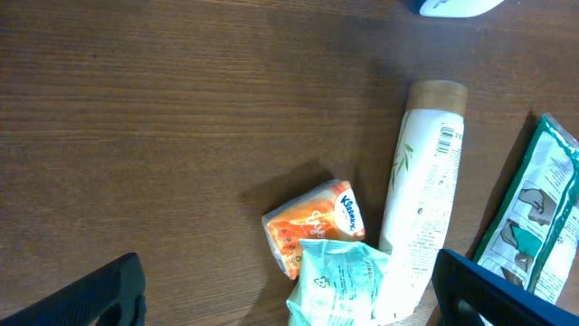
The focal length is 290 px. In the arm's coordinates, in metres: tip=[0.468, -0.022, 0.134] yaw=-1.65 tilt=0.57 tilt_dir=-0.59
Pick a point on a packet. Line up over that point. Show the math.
Packet: pixel (335, 294)
Spot straight below the gripper: (234, 211)
Error right in the image: about 0.068 m
Error up in the image: about -0.058 m
Image right, in the arm's axes = (cos(yaw), sin(yaw)) = (cos(-1.65), sin(-1.65)) = (-0.079, -0.997)
Image up, in the arm's axes = (-sin(yaw), cos(yaw)) = (0.997, -0.079)
Move = error right * image right + error up * image up = 0.068 * (-0.079, -0.997) + (-0.058) * (0.997, -0.079) = (-0.063, -0.063) m
New position = tip + move = (0.468, -0.022) + (-0.063, -0.063) = (0.405, -0.085) m
Distance to move = sqrt((-0.063)^2 + (-0.063)^2) = 0.089 m
Lined up to begin with (within 0.02 m)? 0.089 >= 0.02, so no
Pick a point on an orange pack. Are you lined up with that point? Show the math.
Orange pack: pixel (320, 215)
Spot straight below the gripper: (234, 211)
Error right in the image: about 0.061 m
Error up in the image: about -0.002 m
Image right, in the arm's axes = (cos(yaw), sin(yaw)) = (cos(-1.65), sin(-1.65)) = (-0.079, -0.997)
Image up, in the arm's axes = (-sin(yaw), cos(yaw)) = (0.997, -0.079)
Move = error right * image right + error up * image up = 0.061 * (-0.079, -0.997) + (-0.002) * (0.997, -0.079) = (-0.007, -0.061) m
New position = tip + move = (0.468, -0.022) + (-0.007, -0.061) = (0.461, -0.083) m
Distance to move = sqrt((-0.007)^2 + (-0.061)^2) = 0.061 m
Lined up (within 0.02 m)? 0.061 >= 0.02, so no
